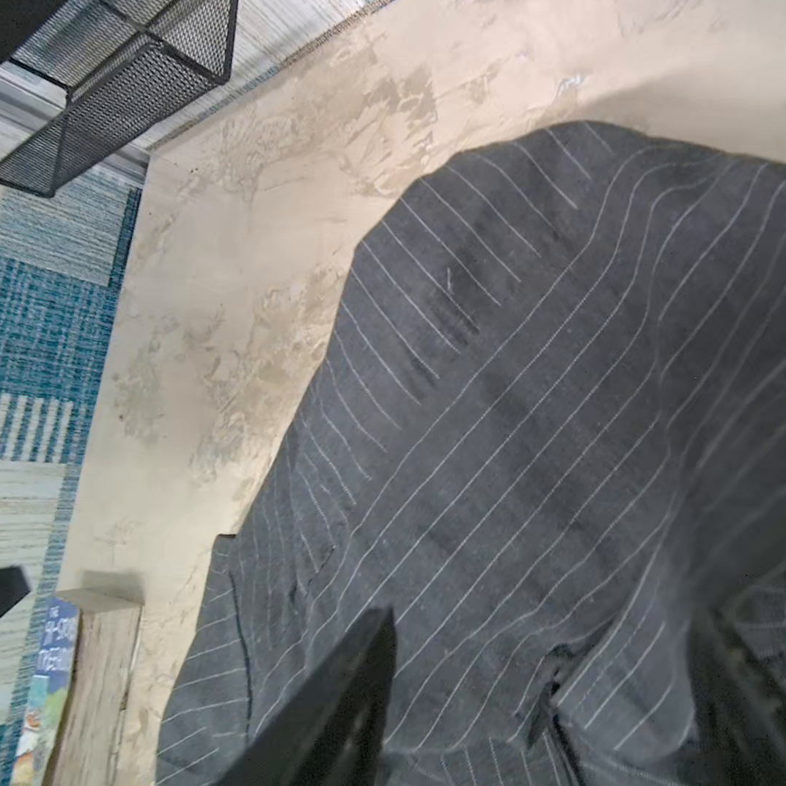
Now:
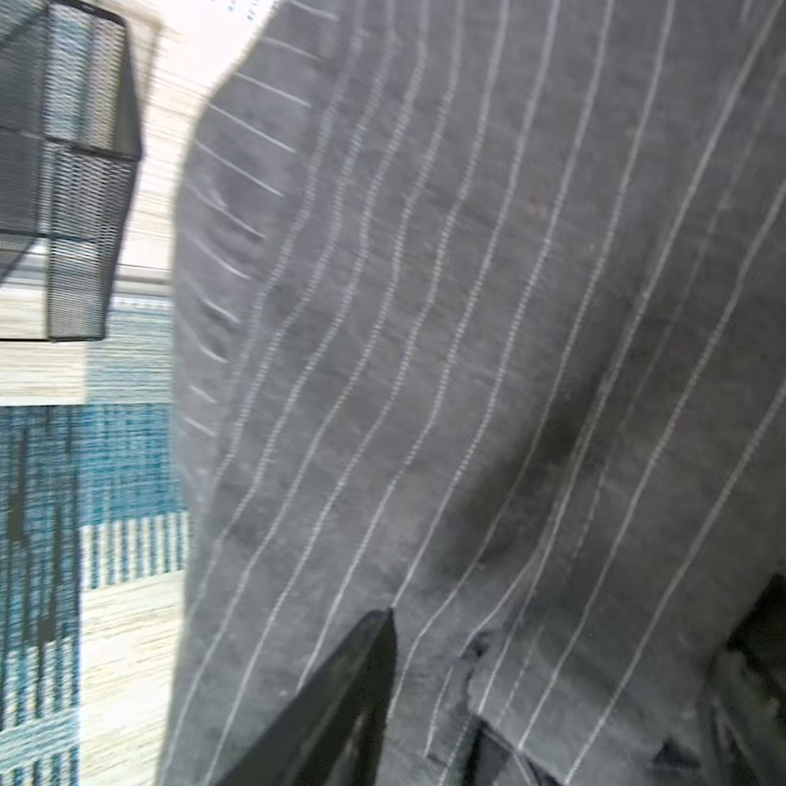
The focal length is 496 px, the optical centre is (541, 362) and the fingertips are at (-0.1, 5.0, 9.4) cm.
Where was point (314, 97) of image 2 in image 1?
[547, 255]
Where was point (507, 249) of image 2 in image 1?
[668, 425]
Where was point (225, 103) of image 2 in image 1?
[452, 202]
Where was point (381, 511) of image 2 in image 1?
[551, 548]
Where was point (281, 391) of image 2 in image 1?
[484, 448]
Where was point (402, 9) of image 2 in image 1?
[629, 237]
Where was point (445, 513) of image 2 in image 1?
[596, 559]
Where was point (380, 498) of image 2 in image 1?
[552, 540]
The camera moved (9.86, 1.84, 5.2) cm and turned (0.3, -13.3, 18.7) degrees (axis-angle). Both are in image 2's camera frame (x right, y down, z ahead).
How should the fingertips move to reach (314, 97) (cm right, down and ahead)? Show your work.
Same point in image 1: (547, 255)
Lens distortion: small
With the camera's turn undone = (547, 255) rotated by (-0.3, 13.3, -18.7) degrees = (627, 240)
Parallax in x = 627 - 314 = 313 px
Pixels from centre = 627 - 541 = 86 px
Depth = (focal length * move right - pixels from centre * move ahead) / parallax = (496 * 9.86 - 86 * 5.2) / 313 = (4890.56 - 447.2) / 313 = 4443.36 / 313 = 14.2 cm
Right of the camera: about -6.5 cm
Down from the camera: about -7.1 cm
Offset = (right, down, depth) - fingertips = (-6.5, -7.1, 14.2) - (-0.1, 5.0, 9.4) = (-6.4, -12.1, 4.8) cm
Between the fingers? no
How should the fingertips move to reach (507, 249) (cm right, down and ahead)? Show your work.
Same point in image 1: (668, 425)
Lens distortion: small
With the camera's turn undone = (668, 425) rotated by (-0.3, 13.3, -18.7) degrees = (815, 366)
Parallax in x = 815 - 507 = 308 px
Pixels from centre = 815 - 541 = 274 px
Depth = (focal length * move right - pixels from centre * move ahead) / parallax = (496 * 9.86 - 274 * 5.2) / 308 = (4890.56 - 1424.8) / 308 = 3465.76 / 308 = 11.3 cm
Right of the camera: about -0.8 cm
Down from the camera: about -2.4 cm
Offset = (right, down, depth) - fingertips = (-0.8, -2.4, 11.3) - (-0.1, 5.0, 9.4) = (-0.7, -7.4, 1.9) cm
Between the fingers? no
